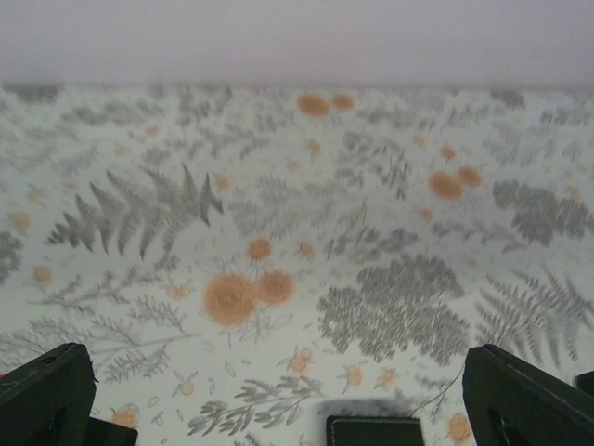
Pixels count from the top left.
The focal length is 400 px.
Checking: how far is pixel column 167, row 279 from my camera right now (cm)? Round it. 34
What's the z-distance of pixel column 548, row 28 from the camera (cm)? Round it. 52
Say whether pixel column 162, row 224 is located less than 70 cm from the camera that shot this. Yes
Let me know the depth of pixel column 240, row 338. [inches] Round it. 13
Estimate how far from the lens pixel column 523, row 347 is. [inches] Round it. 15
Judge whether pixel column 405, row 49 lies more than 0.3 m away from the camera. Yes
